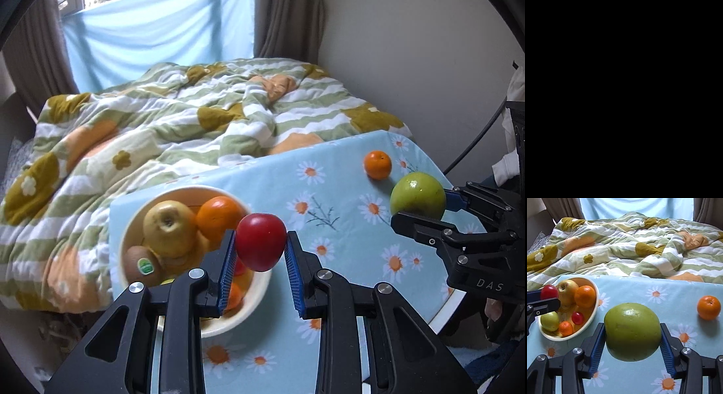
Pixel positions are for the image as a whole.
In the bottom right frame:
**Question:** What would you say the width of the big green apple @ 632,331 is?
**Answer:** 2 inches.

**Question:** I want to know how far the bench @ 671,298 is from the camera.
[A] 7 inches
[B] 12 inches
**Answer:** B

